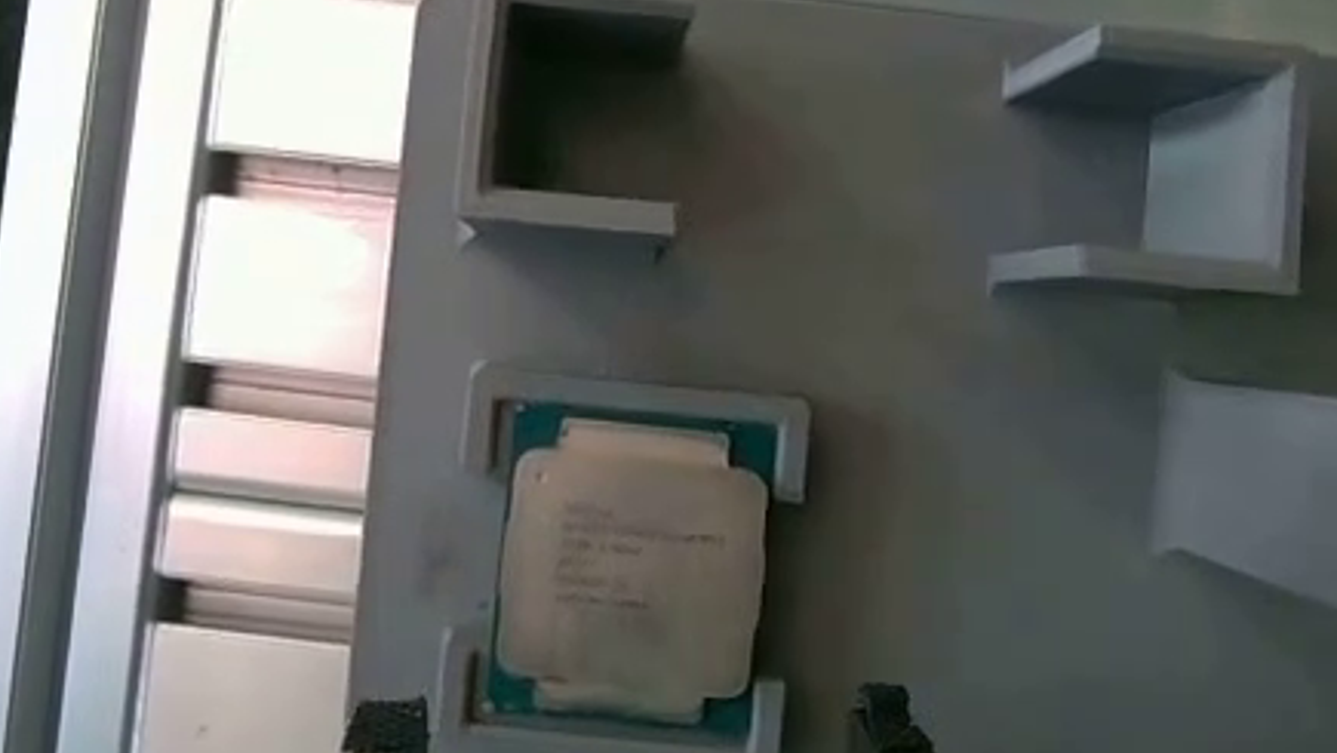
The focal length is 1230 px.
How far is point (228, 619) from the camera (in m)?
0.23
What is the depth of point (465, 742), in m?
0.20
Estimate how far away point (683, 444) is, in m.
0.21
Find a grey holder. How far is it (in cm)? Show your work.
Pixel: (1221, 102)
Edges: (1146, 290), (1151, 32)
Span in pixels = √((1151 - 1146)² + (290 - 32)²) = 258 px
Physical span ≈ 3.9 cm
Distance = focal length · physical span / span in pixels = 1230 · 3.9 / 258 = 18.6 cm
